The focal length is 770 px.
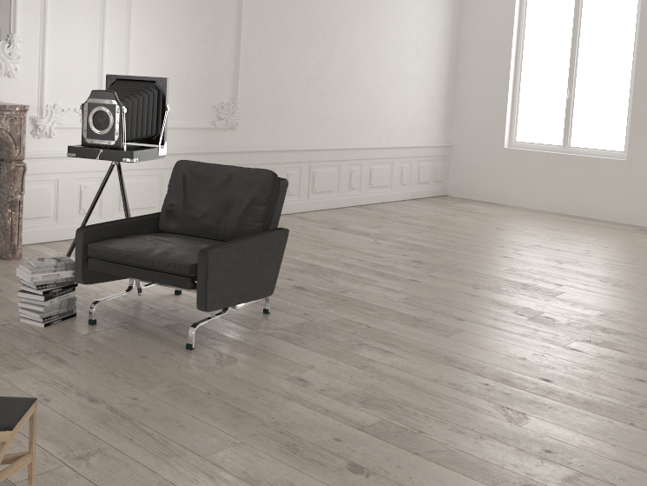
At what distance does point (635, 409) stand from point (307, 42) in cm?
612

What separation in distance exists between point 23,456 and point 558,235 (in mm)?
7405

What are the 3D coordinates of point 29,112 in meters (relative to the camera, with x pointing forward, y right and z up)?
(6.46, -2.54, 1.11)

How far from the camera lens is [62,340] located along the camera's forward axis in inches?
174

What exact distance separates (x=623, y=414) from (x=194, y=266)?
7.61 feet

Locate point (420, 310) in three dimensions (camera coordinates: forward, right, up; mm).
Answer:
(5509, 680, -467)

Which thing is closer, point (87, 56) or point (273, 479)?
point (273, 479)

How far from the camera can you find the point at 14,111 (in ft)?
19.3

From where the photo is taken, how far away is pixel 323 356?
4467 mm

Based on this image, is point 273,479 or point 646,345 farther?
point 646,345

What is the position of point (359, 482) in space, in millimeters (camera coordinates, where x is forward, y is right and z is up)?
(3103, 138, -916)

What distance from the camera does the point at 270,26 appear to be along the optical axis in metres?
8.44

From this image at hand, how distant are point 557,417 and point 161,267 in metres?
2.20

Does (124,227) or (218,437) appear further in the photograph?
(124,227)

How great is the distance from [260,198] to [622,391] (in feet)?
7.72

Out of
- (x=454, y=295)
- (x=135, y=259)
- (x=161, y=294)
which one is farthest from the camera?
(x=454, y=295)

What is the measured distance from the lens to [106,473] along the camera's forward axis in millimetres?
3022

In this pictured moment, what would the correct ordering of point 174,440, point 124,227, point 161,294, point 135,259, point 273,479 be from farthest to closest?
point 161,294
point 124,227
point 135,259
point 174,440
point 273,479

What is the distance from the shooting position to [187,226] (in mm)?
5091

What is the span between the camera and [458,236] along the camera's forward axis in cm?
846

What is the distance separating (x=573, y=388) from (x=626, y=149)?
6828 millimetres

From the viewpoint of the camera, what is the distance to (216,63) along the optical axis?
313 inches

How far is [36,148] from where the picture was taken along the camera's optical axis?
21.6 ft
